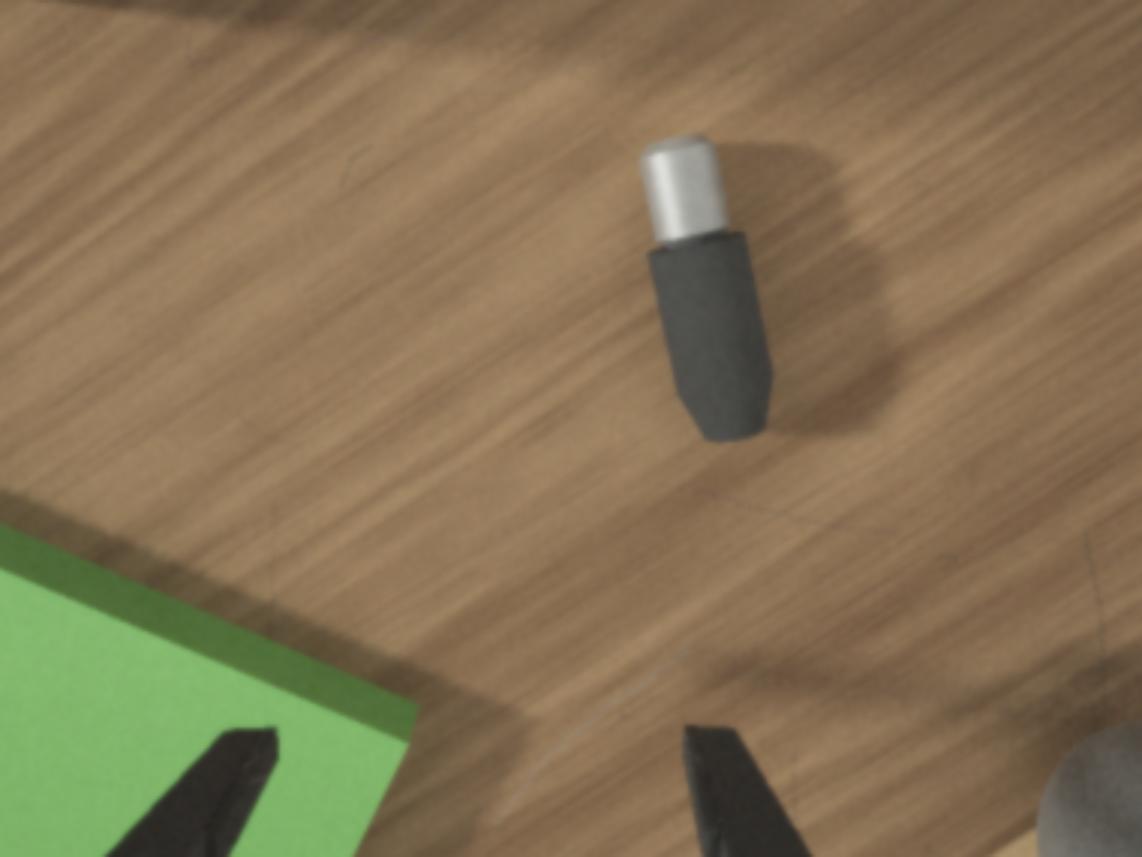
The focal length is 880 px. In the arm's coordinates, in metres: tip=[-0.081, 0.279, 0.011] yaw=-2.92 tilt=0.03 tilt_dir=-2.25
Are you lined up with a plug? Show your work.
Plug: at (707, 293)
Spot straight below the gripper: (498, 616)
Error right in the picture: about 0.027 m
Error up in the picture: about 0.049 m
Picture right, in the arm's axes = (cos(yaw), sin(yaw)) = (cos(-2.92), sin(-2.92)) = (-0.976, -0.220)
Picture up, in the arm's axes = (-sin(yaw), cos(yaw)) = (0.220, -0.976)
Move = error right * picture right + error up * picture up = 0.027 * (-0.976, -0.220) + 0.049 * (0.220, -0.976) = (-0.016, -0.054) m
Target = tip + move = (-0.081, 0.279) + (-0.016, -0.054) = (-0.097, 0.225) m
Distance to move = sqrt((-0.016)^2 + (-0.054)^2) = 0.056 m
Lined up (within 0.02 m)? 0.056 >= 0.02, so no
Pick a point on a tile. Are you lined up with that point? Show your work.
Tile: at (1, 783)
Spot straight below the gripper: (498, 616)
Error right in the picture: about -0.067 m
Error up in the picture: about -0.019 m
Picture right, in the arm's axes = (cos(yaw), sin(yaw)) = (cos(-2.92), sin(-2.92)) = (-0.976, -0.220)
Picture up, in the arm's axes = (-sin(yaw), cos(yaw)) = (0.220, -0.976)
Move = error right * picture right + error up * picture up = -0.067 * (-0.976, -0.220) + (-0.019) * (0.220, -0.976) = (0.061, 0.033) m
Target = tip + move = (-0.081, 0.279) + (0.061, 0.033) = (-0.020, 0.312) m
Distance to move = sqrt(0.061^2 + 0.033^2) = 0.069 m
Lined up (within 0.02 m)? 0.069 >= 0.02, so no
